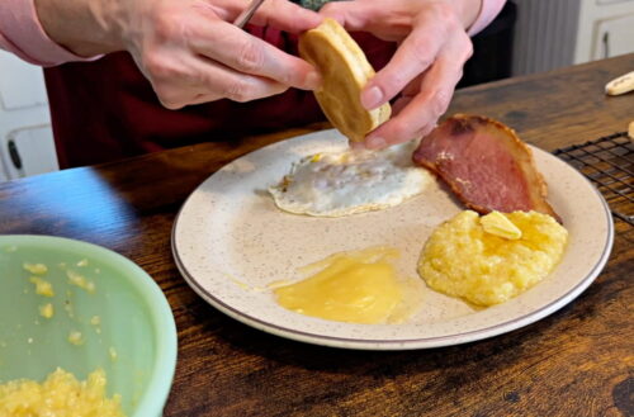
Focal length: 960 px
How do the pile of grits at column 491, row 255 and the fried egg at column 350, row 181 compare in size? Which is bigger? the fried egg
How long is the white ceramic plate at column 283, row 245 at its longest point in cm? about 25.1 centimetres
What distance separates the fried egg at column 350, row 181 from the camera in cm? about 62.2 centimetres
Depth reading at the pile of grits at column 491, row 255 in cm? about 51.5 centimetres
